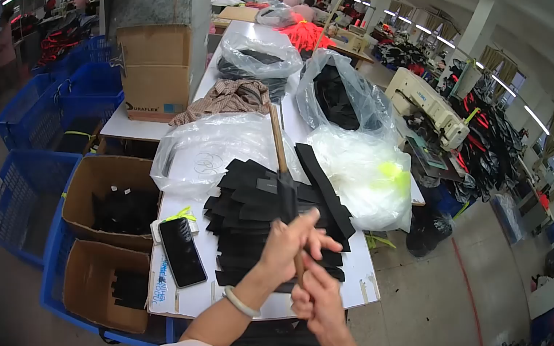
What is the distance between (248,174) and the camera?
56.6 centimetres

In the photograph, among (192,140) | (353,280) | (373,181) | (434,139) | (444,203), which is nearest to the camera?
(353,280)

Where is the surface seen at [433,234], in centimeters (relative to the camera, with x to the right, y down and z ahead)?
(116.3, 46.6, 132.3)

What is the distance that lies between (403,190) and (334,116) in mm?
366

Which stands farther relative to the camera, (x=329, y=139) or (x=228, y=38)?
(x=228, y=38)

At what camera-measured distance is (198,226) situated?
0.53m

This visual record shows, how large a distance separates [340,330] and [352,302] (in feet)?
0.87

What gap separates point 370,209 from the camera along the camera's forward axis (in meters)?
0.59

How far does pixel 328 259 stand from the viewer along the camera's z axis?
0.55 m

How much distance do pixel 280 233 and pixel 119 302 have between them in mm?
1102

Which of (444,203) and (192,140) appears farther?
(444,203)

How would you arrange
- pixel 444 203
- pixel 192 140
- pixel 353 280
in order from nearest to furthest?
pixel 353 280 → pixel 192 140 → pixel 444 203

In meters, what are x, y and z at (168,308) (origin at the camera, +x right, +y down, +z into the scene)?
(-0.242, 0.298, 0.382)

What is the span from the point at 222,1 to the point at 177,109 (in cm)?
300.8

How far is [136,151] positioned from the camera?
3.019 feet

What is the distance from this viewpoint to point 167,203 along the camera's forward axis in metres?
0.56

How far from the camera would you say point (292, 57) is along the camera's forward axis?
1.08m

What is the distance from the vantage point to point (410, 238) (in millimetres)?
1454

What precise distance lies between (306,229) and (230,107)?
664 mm

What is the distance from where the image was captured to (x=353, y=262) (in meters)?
0.57

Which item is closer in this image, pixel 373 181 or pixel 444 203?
pixel 373 181

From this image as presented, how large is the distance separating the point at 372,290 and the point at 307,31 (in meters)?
2.26

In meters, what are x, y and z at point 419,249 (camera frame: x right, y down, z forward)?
(1.099, 0.605, 1.401)
